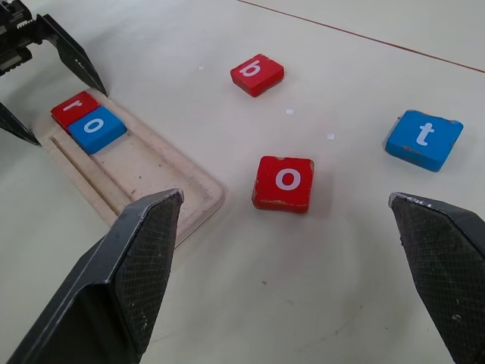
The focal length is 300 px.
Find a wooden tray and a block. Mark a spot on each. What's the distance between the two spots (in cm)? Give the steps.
Wooden tray: at (139, 166), depth ≈ 19.3 cm
Block: at (421, 139), depth ≈ 16.1 cm
Difference in the image plane ≈ 16.5 cm
Depth difference = 19.3 − 16.1 = 3.2 cm
Distance = √(difference in the image plane² + depth difference²) = √(16.5² + 3.2²) = 16.8 cm
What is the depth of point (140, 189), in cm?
18.1
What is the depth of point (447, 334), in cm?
7.1
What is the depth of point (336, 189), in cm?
16.0
